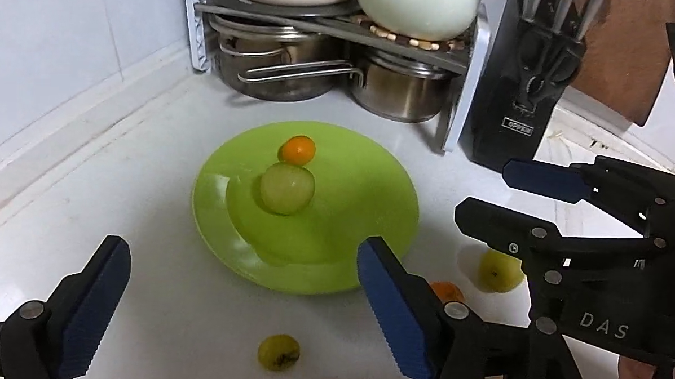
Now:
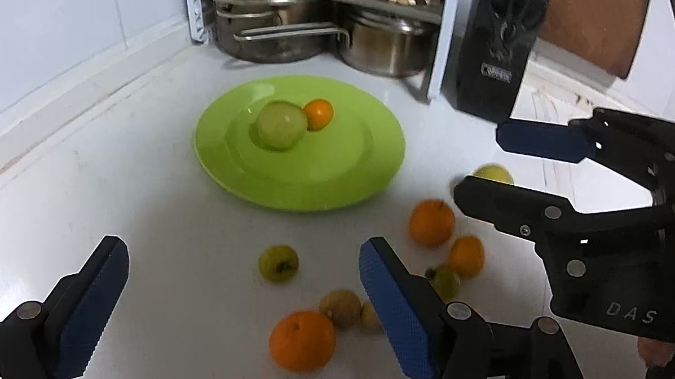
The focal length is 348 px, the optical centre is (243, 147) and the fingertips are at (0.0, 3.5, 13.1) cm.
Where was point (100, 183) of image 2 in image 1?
[92, 235]
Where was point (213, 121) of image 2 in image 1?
[212, 178]
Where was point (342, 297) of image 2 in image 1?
out of view
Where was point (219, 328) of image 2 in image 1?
out of view
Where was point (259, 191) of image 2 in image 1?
[259, 266]
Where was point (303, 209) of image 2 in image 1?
[306, 291]
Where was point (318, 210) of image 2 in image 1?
[322, 293]
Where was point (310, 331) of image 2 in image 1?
out of view
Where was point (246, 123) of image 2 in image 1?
[249, 178]
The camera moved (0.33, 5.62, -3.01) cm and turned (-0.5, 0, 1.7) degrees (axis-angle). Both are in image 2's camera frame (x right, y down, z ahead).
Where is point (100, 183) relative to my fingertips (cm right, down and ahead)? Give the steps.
Match in image 1: (92, 235)
Lens distortion: too large to triangulate
Estimated depth ~ 34.1 cm
Right of the camera ~ -15.0 cm
Down from the camera ~ 3.7 cm
Offset = (right, down, depth) - fingertips = (-15.0, 3.7, 34.1) - (0.0, 3.5, 13.1) = (-15.0, 0.2, 21.0) cm
If I closed now, would that point be between the fingertips? no
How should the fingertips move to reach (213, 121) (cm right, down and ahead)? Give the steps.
Match in image 1: (212, 178)
Lens distortion: small
With the camera's turn undone = (212, 178) rotated by (0.5, 0, -1.7) degrees = (213, 176)
Shift in y = 176 - 121 = 55 px
Pixels from centre = 176 - 147 = 29 px
Depth = (focal length * move down - pixels from centre * move ahead) / shift = (348 * 5.62 - 29 * (-3.01)) / 55 = (1955.76 - (-87.29)) / 55 = 2043.05 / 55 = 37.1 cm
Right of the camera = (x - centre x) * depth / focal length = (213 - 243) * 37.1 / 348 = -3.2 cm
Down from the camera = (y - centre y) * depth / focal length = (121 - 147) * 37.1 / 348 = -2.8 cm
Offset = (right, down, depth) - fingertips = (-3.2, -2.8, 37.1) - (0.0, 3.5, 13.1) = (-3.2, -6.3, 24.0) cm
If I closed now, would that point be between the fingertips? no
